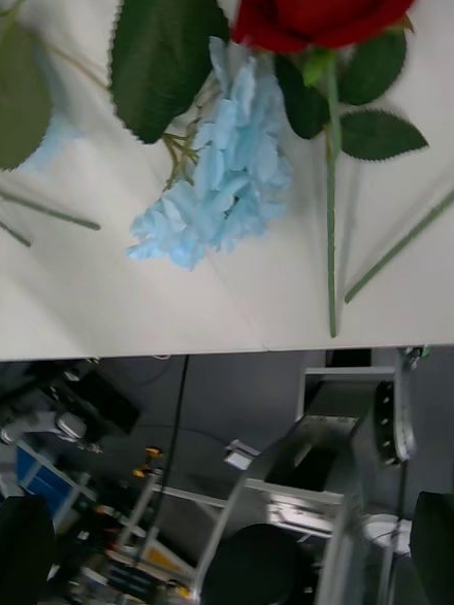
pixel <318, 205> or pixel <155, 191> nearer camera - Pixel <318, 205>
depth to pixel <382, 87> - 23.7 cm
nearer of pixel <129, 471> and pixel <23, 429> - Pixel <23, 429>
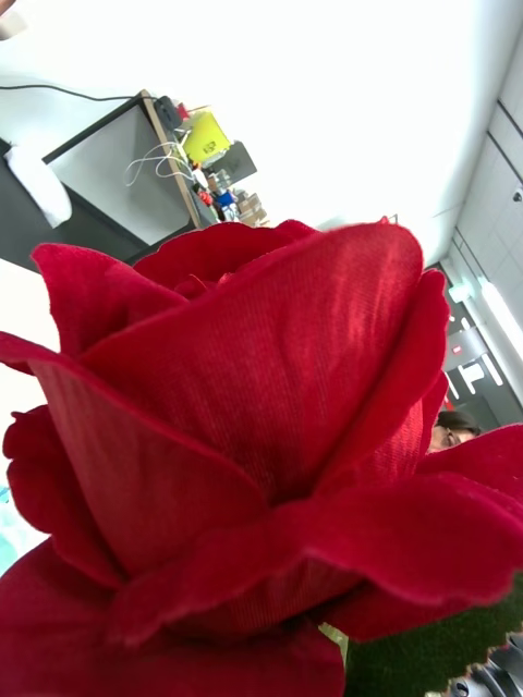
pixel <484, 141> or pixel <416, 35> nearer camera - Pixel <416, 35>
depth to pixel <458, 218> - 461.2 cm
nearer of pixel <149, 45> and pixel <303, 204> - Pixel <149, 45>
